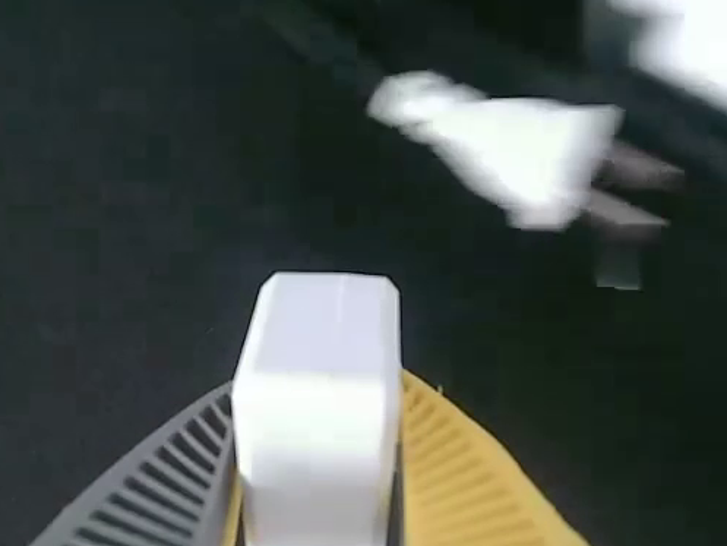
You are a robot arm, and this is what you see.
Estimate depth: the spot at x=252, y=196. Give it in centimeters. about 15.0 cm
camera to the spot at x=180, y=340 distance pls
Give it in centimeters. about 15.1 cm
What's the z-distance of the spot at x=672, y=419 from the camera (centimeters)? about 13.5 cm
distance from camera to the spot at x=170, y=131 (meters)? about 0.155 m
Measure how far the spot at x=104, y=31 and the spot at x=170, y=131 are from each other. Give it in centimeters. about 3.0 cm
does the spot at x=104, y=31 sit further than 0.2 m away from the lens no
